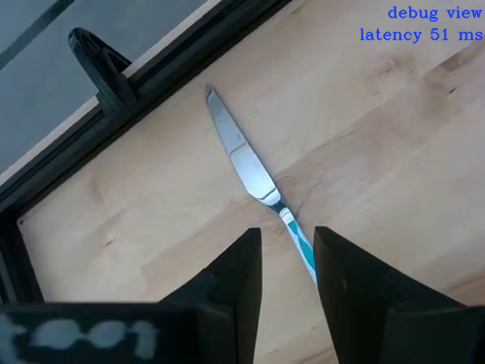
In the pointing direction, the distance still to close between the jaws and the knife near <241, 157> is 0.112 m.
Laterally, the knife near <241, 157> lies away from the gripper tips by 0.023 m left.
